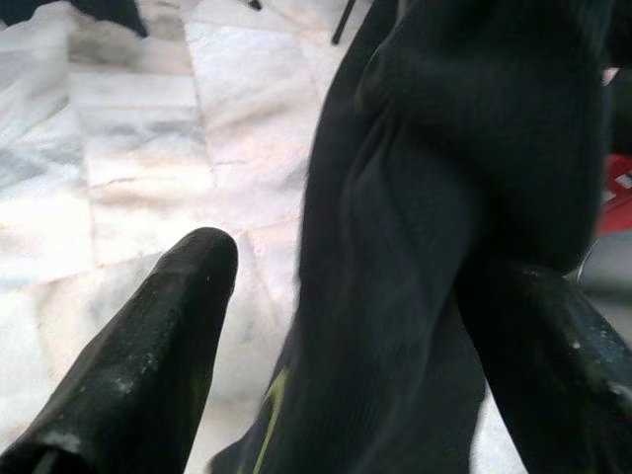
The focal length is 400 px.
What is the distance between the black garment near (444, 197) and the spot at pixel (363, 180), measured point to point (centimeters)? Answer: I'd say 1.5 cm.
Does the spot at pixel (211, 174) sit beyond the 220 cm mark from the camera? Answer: Nope.
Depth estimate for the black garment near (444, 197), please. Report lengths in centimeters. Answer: 7.2 cm from the camera.
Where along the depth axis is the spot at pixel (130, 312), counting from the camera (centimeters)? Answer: The depth is 6.3 cm.
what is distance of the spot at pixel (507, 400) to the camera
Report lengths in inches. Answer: Looks like 2.9 in.
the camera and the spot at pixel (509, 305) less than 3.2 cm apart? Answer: Nope.
